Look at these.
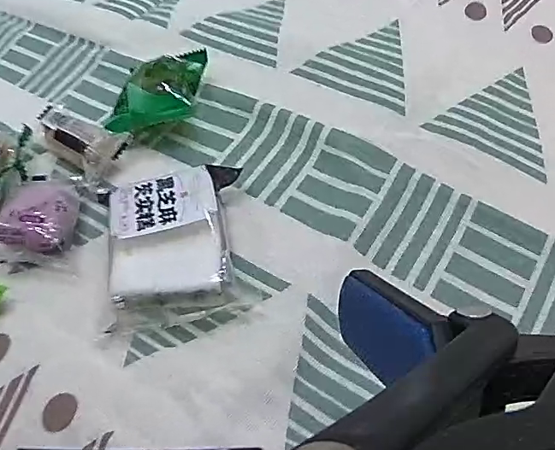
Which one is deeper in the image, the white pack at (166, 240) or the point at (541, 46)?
The point at (541, 46).

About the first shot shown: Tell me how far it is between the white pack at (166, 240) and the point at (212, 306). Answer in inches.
Approximately 1.4 inches.

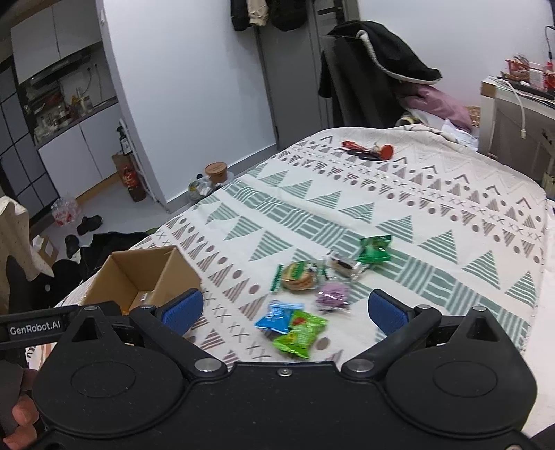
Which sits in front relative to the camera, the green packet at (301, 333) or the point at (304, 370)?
The point at (304, 370).

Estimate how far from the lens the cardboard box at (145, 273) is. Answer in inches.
Approximately 15.1 inches.

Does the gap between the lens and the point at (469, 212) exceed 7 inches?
Yep.

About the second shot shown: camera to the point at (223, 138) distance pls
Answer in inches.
Approximately 61.6 inches.

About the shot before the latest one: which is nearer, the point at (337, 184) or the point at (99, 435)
The point at (99, 435).

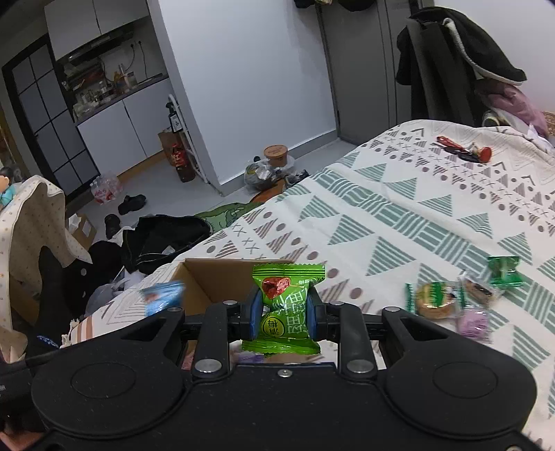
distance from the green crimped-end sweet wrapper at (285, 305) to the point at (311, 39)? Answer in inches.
Approximately 65.5 inches.

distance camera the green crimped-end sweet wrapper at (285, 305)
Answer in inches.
Approximately 4.9 inches.

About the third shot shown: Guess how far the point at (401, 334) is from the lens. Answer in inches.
Approximately 2.8 inches.

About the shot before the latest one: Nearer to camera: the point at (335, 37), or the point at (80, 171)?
The point at (335, 37).

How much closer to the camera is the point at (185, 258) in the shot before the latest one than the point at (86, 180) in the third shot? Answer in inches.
70.0 inches.

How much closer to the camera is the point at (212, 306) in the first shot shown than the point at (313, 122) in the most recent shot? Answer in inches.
51.9 inches.

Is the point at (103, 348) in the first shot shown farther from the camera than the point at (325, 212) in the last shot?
Nope.

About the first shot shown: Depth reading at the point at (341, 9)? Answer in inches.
Approximately 15.3 inches.

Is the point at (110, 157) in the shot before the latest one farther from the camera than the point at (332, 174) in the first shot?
Yep.

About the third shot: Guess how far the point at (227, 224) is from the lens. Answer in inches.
Approximately 49.5 inches.

